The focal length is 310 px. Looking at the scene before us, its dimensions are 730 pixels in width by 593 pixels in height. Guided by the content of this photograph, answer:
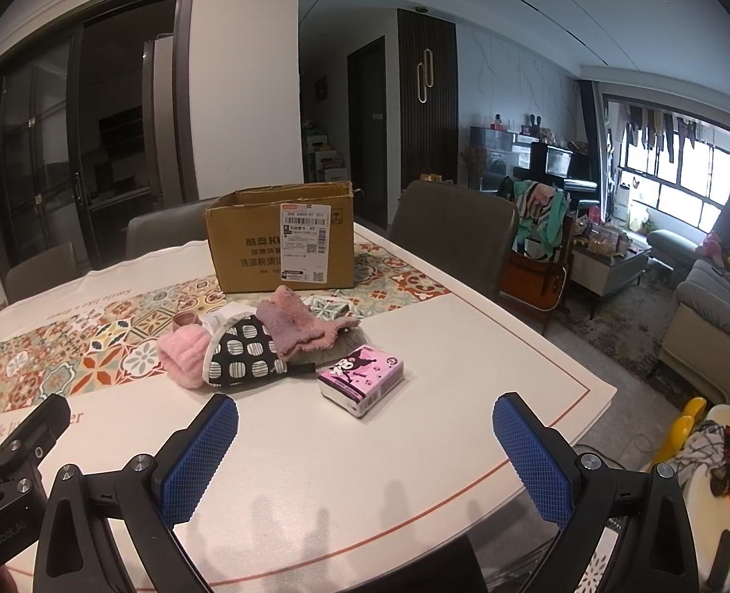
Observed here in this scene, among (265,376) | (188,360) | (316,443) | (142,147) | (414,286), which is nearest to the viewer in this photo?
(316,443)

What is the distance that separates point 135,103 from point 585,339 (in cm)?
458.1

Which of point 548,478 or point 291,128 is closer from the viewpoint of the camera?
point 548,478

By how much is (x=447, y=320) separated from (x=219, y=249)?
357 millimetres

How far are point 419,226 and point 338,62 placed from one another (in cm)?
366.7

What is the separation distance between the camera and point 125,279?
0.58 metres

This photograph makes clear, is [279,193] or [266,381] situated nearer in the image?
[266,381]

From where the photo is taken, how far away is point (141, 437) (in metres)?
0.23

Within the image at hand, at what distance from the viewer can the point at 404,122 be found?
2439 mm

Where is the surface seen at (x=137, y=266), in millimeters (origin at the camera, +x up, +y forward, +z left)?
(82, 650, 593)

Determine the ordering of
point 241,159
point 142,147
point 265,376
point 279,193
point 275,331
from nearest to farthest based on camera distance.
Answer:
point 265,376, point 275,331, point 279,193, point 241,159, point 142,147

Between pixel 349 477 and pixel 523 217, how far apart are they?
1.41 meters

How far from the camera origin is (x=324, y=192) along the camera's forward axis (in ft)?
1.81

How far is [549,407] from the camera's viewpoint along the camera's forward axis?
26.1 cm

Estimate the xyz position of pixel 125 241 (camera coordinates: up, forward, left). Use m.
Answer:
(0.640, 2.693, 2.701)

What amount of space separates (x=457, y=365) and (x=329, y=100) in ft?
13.87

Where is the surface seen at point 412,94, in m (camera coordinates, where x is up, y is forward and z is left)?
(1.812, 2.331, -0.426)

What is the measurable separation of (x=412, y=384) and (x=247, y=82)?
1.63m

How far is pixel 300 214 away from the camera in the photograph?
0.43m

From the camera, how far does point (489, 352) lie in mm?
346

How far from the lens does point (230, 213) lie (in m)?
0.42

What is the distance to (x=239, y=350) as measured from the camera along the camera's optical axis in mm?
296

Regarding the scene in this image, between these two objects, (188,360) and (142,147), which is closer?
(188,360)
